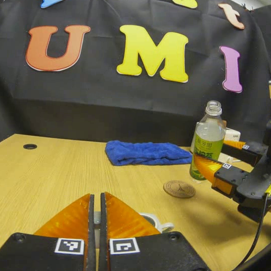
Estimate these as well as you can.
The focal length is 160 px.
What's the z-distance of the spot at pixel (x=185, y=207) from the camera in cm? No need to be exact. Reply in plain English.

Maybe 32 centimetres.

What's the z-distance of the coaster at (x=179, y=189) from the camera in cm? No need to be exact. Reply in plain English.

Maybe 39 centimetres.

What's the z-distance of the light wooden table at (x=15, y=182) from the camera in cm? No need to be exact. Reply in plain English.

Maybe 28 centimetres.

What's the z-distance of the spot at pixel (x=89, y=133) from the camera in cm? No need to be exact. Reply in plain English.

Maybe 69 centimetres.

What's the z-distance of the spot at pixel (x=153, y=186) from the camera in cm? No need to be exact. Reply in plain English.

Maybe 41 centimetres.

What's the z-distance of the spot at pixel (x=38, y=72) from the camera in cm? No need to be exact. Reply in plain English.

Maybe 58 centimetres.

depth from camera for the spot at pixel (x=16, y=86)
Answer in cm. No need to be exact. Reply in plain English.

It's roughly 56 centimetres from the lens.

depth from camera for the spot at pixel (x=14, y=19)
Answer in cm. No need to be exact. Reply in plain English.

Close to 45 centimetres.

